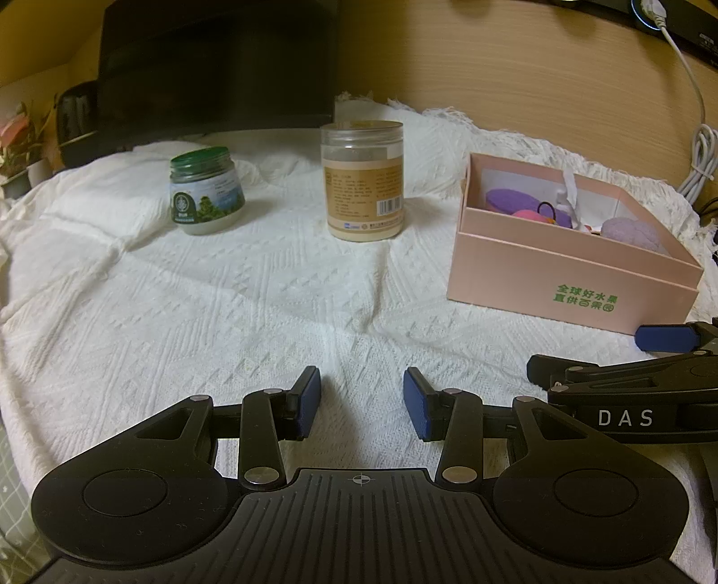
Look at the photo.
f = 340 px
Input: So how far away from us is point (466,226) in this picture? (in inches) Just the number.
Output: 7.5
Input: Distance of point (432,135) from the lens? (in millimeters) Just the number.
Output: 381
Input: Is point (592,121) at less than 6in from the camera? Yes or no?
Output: No
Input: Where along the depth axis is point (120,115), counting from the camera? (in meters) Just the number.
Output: 0.528
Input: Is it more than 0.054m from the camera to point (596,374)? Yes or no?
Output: Yes
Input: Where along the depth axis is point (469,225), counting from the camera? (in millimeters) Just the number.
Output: 190
